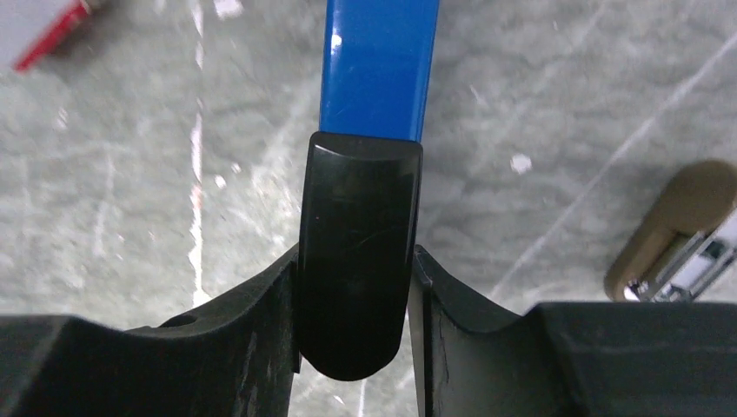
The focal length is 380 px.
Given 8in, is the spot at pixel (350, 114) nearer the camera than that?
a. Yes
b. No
a
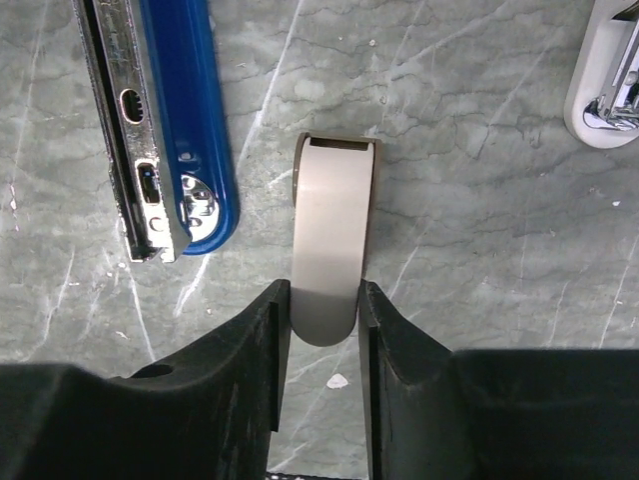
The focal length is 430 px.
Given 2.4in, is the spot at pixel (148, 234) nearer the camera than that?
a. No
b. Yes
a
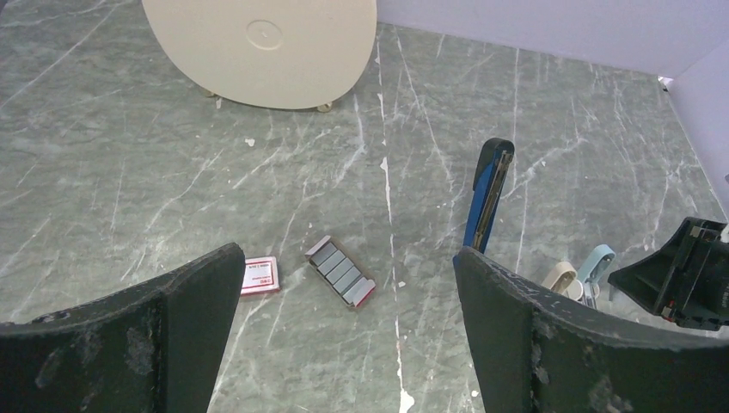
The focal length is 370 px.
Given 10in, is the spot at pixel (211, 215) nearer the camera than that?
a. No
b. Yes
a
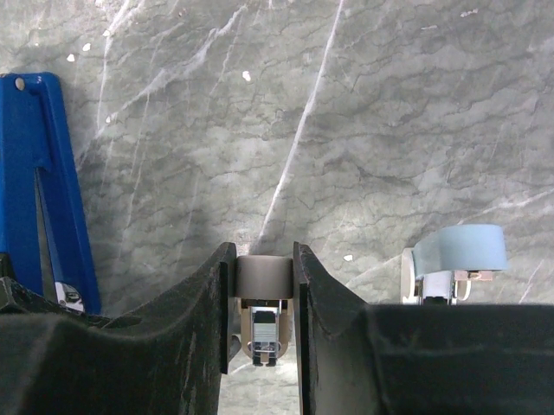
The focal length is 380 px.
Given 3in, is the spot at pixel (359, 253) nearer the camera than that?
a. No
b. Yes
a
